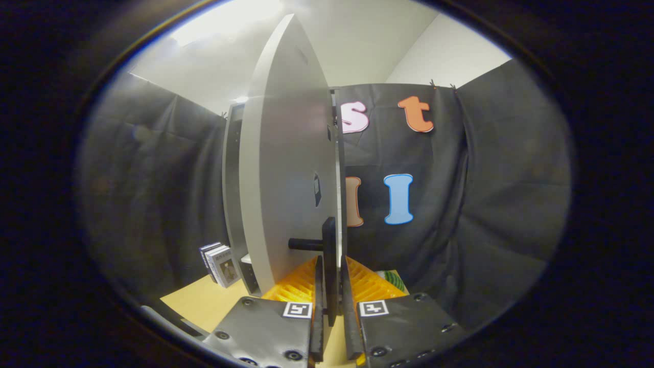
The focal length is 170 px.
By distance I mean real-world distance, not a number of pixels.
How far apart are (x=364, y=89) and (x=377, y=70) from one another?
1.342m

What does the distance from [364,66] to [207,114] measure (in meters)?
1.800

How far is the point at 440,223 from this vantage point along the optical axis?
74.8cm

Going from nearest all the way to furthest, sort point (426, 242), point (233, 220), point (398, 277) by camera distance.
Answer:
point (233, 220) < point (398, 277) < point (426, 242)

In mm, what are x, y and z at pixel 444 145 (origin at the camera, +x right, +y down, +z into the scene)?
(578, -267, 691)

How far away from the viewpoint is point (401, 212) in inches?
31.50

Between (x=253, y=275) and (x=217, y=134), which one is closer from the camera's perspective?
(x=253, y=275)

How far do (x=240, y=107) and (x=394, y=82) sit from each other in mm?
1821

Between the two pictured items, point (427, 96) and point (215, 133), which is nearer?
point (427, 96)

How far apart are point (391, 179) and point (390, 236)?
349 mm

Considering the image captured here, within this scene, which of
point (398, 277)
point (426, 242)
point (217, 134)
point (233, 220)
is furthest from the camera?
point (217, 134)

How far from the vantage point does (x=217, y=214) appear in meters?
0.936

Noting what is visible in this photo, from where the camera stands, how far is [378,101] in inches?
29.98

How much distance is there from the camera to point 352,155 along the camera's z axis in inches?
32.94

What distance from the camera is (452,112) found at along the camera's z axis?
0.643 metres

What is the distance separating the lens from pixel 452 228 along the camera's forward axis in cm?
73.5

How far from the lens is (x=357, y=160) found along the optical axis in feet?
2.732

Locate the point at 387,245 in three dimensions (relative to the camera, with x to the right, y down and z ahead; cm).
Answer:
(30.4, 34.5, 84.0)

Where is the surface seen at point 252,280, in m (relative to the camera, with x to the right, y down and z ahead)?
(-0.304, 0.396, 0.506)

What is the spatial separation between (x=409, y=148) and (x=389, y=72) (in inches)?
66.65

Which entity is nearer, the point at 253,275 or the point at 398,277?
the point at 253,275

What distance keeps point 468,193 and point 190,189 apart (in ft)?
5.173

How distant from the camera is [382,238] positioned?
0.842m
